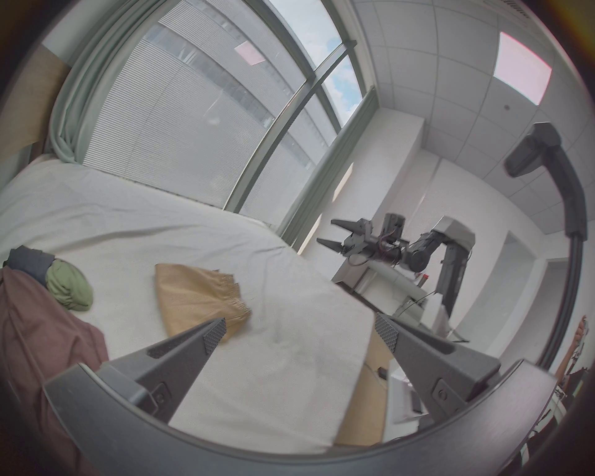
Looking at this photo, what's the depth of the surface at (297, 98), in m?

1.30 metres

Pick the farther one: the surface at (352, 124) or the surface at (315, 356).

The surface at (352, 124)

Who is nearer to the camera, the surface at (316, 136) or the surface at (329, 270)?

The surface at (316, 136)

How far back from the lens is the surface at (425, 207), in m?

2.18 metres

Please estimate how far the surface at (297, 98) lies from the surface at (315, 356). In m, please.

1.98 metres

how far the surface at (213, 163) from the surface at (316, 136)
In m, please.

1.23 metres

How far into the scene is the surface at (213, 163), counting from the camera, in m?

1.19 metres

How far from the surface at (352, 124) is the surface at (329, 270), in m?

2.04 metres

